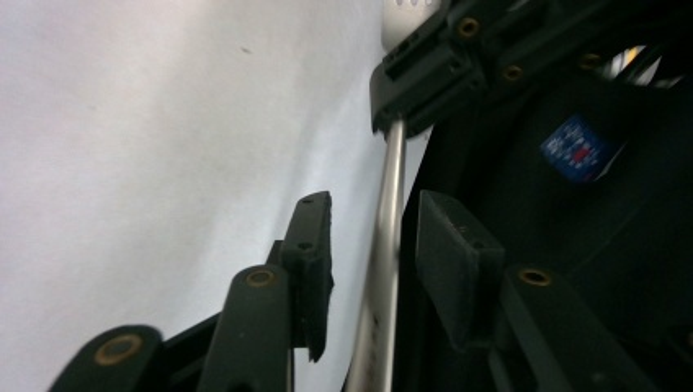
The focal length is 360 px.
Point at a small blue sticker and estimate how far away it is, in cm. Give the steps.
Position in the image: (581, 154)
Opposite edges: (555, 134), (607, 171)
Size in the image = √((607 - 555)² + (171 - 134)²) = 64 px
Real size ≈ 3.7 cm
Distance from the camera = focal length · real size / size in the image = 360 · 3.7 / 64 = 20.8 cm
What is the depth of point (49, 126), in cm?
13.7
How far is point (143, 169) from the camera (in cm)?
14.6
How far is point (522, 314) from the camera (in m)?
0.06
